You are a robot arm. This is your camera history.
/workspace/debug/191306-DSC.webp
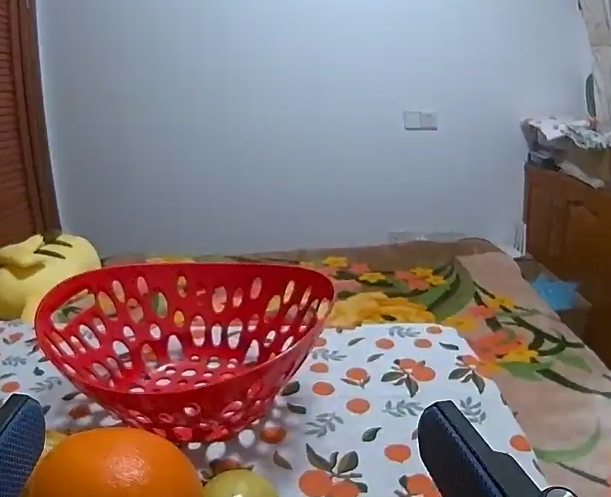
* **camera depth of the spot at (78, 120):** 2.1 meters
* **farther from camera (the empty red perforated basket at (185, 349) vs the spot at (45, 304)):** The empty red perforated basket at (185, 349)
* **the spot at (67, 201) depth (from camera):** 2.3 meters
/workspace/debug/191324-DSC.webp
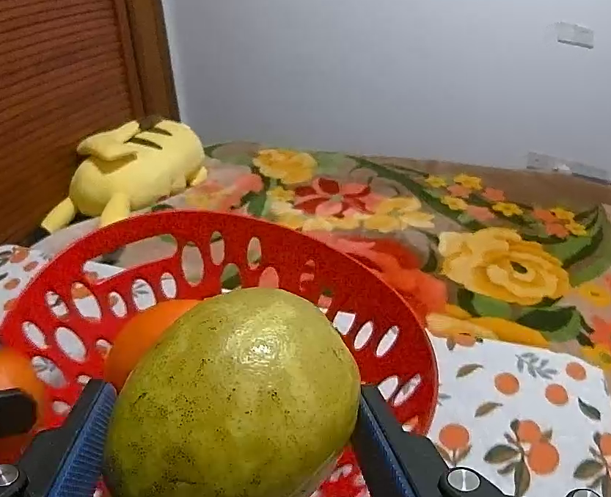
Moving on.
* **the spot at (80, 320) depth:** 0.3 meters
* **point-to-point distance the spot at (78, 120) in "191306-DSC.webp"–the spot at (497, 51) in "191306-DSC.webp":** 2.2 meters
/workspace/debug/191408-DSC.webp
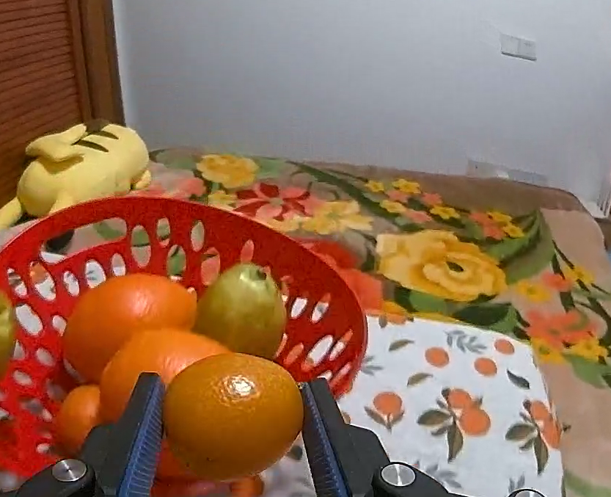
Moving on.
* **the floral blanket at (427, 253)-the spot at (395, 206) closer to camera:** The floral blanket at (427, 253)
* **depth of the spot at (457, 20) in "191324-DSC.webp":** 1.7 meters
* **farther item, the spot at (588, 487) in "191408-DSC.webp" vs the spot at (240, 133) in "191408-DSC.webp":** The spot at (240, 133) in "191408-DSC.webp"
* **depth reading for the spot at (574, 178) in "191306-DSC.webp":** 1.7 meters
